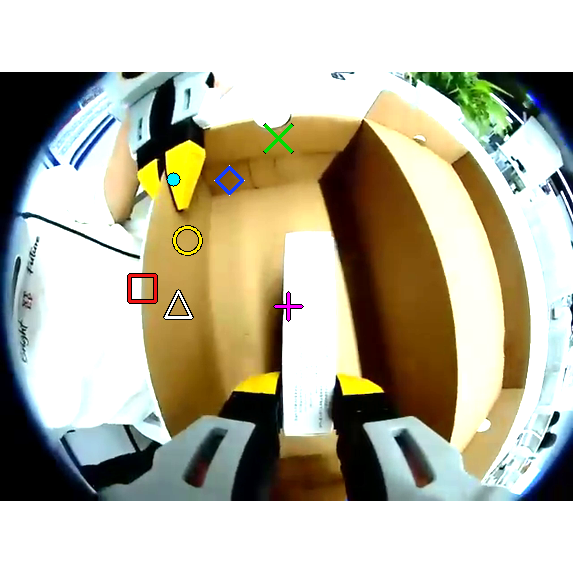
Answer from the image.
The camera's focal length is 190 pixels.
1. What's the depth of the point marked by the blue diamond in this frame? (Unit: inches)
6.2 inches or so.
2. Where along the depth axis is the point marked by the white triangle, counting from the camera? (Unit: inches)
That's 4.2 inches.
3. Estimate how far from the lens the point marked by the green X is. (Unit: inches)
Estimated at 4.7 inches.
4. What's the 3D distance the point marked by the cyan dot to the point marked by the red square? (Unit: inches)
That's roughly 3.0 inches.
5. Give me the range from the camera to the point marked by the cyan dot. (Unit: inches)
Roughly 3.5 inches.
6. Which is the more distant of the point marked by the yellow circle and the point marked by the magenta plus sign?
The point marked by the yellow circle lies farther out.
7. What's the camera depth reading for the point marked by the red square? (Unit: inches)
The point marked by the red square sits about 2.8 inches away.
